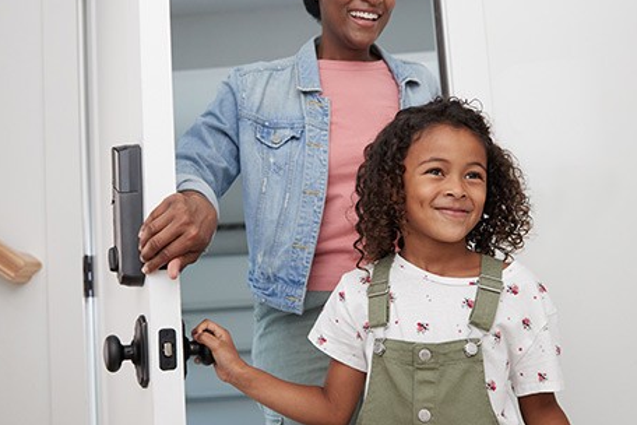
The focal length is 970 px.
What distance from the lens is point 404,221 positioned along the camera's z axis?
1.31 meters

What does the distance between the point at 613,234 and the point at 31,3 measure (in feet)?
4.33

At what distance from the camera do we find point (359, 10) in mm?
1634

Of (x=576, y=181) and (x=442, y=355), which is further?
(x=576, y=181)

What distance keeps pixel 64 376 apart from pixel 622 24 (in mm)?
1333

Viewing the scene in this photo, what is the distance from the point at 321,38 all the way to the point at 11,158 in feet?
2.56

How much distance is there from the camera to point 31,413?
2033mm

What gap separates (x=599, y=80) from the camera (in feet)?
6.13

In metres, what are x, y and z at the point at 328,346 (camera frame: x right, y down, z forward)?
(0.01, 0.18, 1.28)

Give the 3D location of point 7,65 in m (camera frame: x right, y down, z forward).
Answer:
(-0.67, -0.32, 2.12)

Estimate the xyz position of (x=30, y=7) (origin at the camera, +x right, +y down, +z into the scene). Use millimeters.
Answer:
(-631, -448, 2133)

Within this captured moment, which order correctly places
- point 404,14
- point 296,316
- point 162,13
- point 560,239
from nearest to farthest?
point 162,13, point 296,316, point 560,239, point 404,14

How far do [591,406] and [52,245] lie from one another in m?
1.14

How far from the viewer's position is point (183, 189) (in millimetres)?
1327

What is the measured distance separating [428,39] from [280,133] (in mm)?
1968

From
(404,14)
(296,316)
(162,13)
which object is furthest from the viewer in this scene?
(404,14)

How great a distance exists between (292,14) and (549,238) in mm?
1890

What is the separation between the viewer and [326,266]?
154 centimetres

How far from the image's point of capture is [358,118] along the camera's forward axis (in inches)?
64.0

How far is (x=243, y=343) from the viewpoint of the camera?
3288 millimetres

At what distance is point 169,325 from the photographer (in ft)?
3.39

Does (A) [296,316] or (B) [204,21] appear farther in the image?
(B) [204,21]

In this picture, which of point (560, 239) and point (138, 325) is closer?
point (138, 325)
